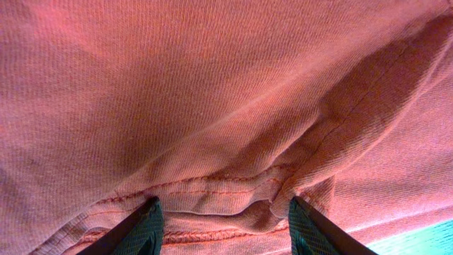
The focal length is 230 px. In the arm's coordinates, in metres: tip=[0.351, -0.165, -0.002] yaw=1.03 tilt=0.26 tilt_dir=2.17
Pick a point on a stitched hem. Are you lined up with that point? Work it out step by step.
Stitched hem: pixel (212, 205)
Going straight down, the gripper lands at: (225, 209)
Error right in the picture ~ -0.005 m
Error up in the picture ~ 0.003 m
Picture right, in the arm's axes = (cos(yaw), sin(yaw)) = (cos(1.03), sin(1.03)) = (0.515, 0.857)
Picture up, in the arm's axes = (-sin(yaw), cos(yaw)) = (-0.857, 0.515)
Move = error right * picture right + error up * picture up = -0.005 * (0.515, 0.857) + 0.003 * (-0.857, 0.515) = (-0.005, -0.003) m
New position = tip + move = (0.351, -0.165) + (-0.005, -0.003) = (0.346, -0.168) m
Length of the move = sqrt((-0.005)**2 + (-0.003)**2) = 0.006 m
Lined up (within 0.02 m)? 0.006 < 0.02, so yes
